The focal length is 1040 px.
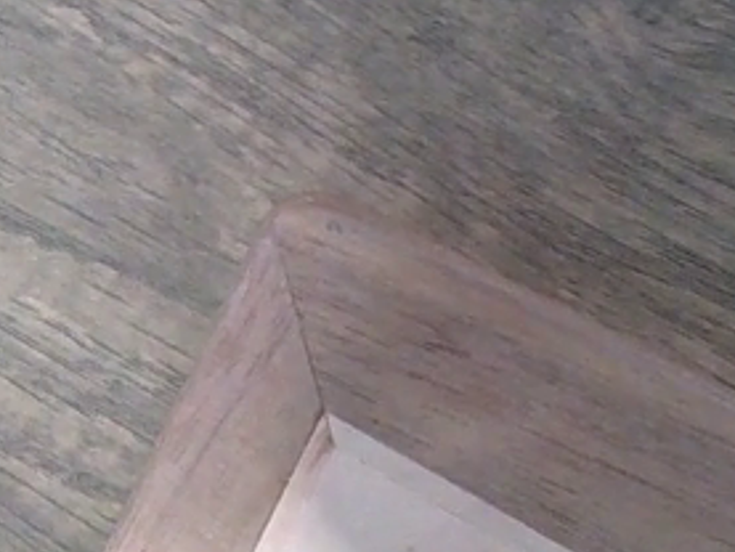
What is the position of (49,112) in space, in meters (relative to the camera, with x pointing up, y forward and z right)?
(0.027, 0.166, -0.052)

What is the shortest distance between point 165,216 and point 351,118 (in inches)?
1.28

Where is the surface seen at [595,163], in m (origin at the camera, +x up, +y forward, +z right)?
(0.015, 0.142, 0.030)

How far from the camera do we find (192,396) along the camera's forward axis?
128 mm

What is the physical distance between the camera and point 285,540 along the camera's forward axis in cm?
12.3

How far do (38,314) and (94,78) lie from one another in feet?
0.128

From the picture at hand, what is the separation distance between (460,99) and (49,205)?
68 millimetres

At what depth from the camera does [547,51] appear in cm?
14.5

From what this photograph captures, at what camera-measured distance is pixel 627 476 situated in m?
0.113

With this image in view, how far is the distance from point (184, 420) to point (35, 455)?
0.151 feet

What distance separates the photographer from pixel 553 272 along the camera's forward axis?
0.142 m

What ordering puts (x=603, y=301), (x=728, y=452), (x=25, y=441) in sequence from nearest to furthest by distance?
(x=728, y=452) < (x=603, y=301) < (x=25, y=441)

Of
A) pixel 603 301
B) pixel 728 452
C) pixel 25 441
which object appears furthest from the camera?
pixel 25 441

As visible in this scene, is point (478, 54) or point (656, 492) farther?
point (478, 54)

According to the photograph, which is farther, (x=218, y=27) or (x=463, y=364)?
(x=218, y=27)

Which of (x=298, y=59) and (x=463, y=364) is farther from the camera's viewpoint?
(x=298, y=59)

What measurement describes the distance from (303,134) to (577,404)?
0.061 m

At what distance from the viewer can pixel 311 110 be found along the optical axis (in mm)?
154

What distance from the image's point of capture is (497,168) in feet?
0.477

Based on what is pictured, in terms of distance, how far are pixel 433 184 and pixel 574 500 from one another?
0.170 ft

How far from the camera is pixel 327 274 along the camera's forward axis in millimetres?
124

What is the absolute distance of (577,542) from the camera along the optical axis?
0.374 feet

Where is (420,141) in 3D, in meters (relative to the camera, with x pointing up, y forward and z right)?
(0.019, 0.149, 0.007)
